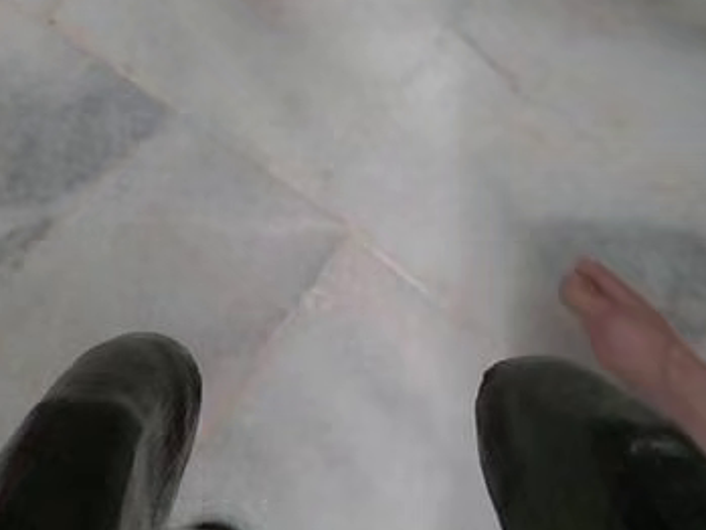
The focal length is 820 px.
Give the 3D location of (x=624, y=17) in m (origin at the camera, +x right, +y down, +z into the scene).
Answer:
(0.234, -0.215, 0.757)

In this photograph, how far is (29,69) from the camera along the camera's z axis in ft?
2.253

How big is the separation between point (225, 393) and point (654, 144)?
42.6 cm

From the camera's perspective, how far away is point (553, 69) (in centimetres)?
74.1

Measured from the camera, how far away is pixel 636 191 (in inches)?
28.74

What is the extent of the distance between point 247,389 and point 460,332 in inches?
7.22

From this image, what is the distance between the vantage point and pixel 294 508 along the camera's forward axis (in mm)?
646

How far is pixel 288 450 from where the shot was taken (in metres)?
0.654

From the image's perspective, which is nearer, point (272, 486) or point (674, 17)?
point (272, 486)

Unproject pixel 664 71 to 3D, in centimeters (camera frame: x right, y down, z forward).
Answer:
(26.8, -16.6, 75.3)

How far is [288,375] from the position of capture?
2.184ft

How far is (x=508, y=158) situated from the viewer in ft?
2.367

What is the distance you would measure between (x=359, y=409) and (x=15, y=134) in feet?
1.224

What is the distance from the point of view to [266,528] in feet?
2.103

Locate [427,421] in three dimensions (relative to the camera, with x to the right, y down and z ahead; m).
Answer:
(0.060, 0.130, 0.671)

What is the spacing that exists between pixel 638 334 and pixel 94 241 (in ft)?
1.401

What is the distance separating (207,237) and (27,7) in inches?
10.17

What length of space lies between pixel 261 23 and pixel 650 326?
404 millimetres

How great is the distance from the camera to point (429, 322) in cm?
68.8
